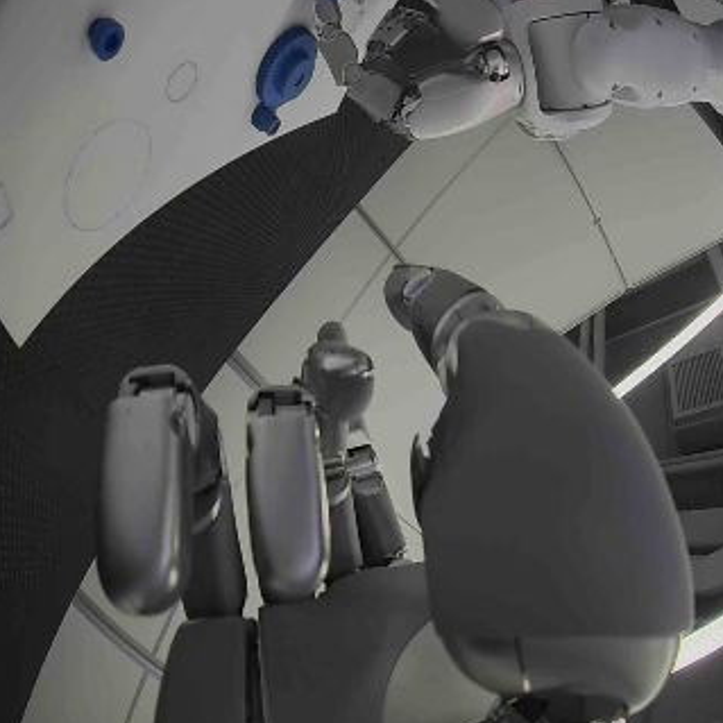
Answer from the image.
1. Please tell me the depth of the spot at (230, 386) as seen from the camera.
(A) 120 centimeters
(B) 68 centimeters
(A) 120 centimeters
2. What is the Euclidean distance between the spot at (211, 100) and the spot at (209, 89)? No need to be exact.
1 centimeter
3. Along the optical axis, what's the offset from the spot at (209, 89) to the spot at (227, 218)?
(A) 12 centimeters
(B) 17 centimeters
(B) 17 centimeters
